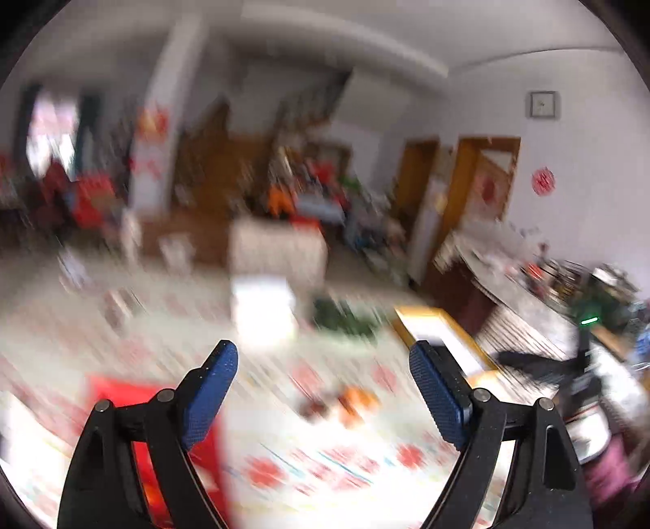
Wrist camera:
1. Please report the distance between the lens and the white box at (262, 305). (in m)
Roughly 0.583 meters from the viewpoint.
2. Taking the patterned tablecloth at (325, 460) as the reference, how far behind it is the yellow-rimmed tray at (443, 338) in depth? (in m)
About 0.425 meters.
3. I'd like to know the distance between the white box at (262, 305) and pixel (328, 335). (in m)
It comes to 0.180 meters.
